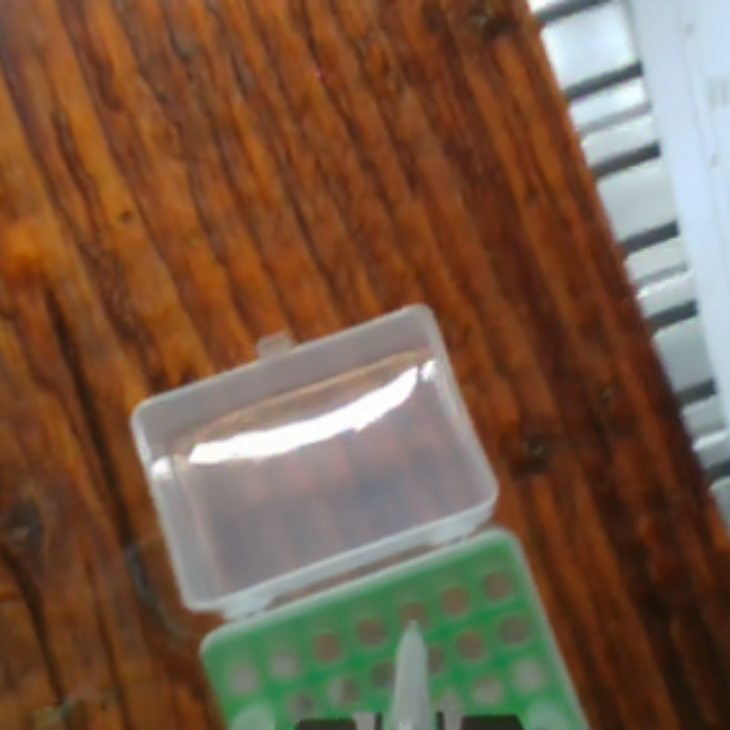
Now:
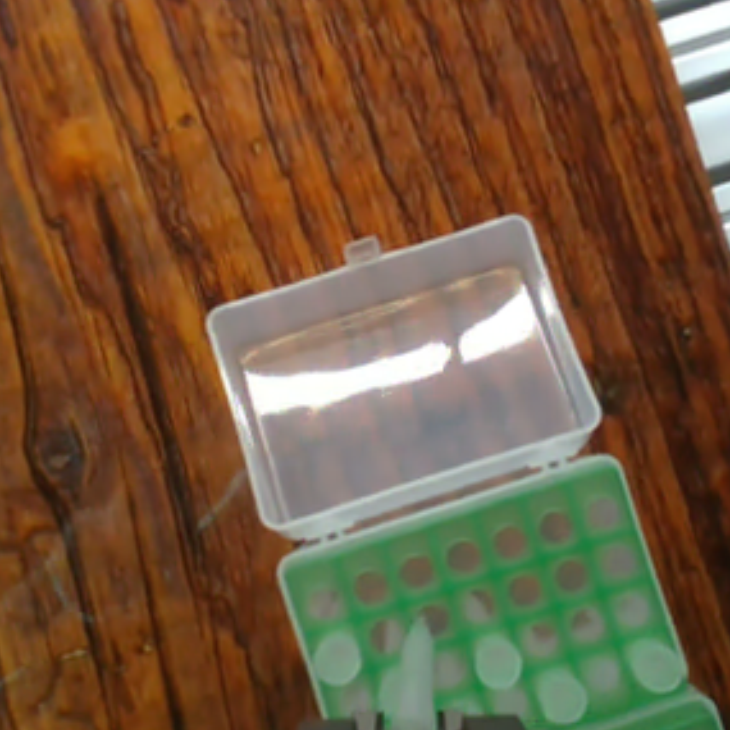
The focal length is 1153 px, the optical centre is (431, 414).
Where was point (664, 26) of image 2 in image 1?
[573, 111]
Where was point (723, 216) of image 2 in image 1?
[637, 284]
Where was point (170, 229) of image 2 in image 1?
[115, 317]
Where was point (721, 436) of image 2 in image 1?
[644, 489]
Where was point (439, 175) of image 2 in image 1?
[365, 256]
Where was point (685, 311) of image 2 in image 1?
[604, 373]
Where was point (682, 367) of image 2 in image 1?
[604, 426]
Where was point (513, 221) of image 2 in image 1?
[415, 311]
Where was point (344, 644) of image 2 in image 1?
[260, 717]
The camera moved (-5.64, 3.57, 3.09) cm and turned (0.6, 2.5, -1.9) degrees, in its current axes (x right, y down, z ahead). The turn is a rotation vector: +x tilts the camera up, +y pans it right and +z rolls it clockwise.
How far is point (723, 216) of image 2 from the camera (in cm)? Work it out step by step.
In image 1: (637, 284)
Lens distortion: small
With the camera's turn undone = (637, 284) rotated by (-0.6, -2.5, 1.9) degrees = (589, 303)
Disparity in x = 589 - 723 = -134 px
Pixels from centre = 589 - 431 = 158 px
Depth = (focal length * move right - pixels from centre * move ahead) / disparity = (1153 * (-5.64) - 158 * 3.09) / (-134) = (-6502.92 - 488.22) / (-134) = -6991.14 / (-134) = 52.2 cm
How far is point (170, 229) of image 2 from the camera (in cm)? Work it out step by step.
In image 1: (115, 317)
Lens distortion: small
With the camera's turn undone = (115, 317) rotated by (-0.6, -2.5, 1.9) degrees = (64, 317)
Disparity in x = 64 - 170 = -106 px
Pixels from centre = 64 - 431 = -367 px
Depth = (focal length * move right - pixels from centre * move ahead) / disparity = (1153 * (-5.64) - (-367) * 3.09) / (-106) = (-6502.92 - (-1134.03)) / (-106) = -5368.89 / (-106) = 50.6 cm
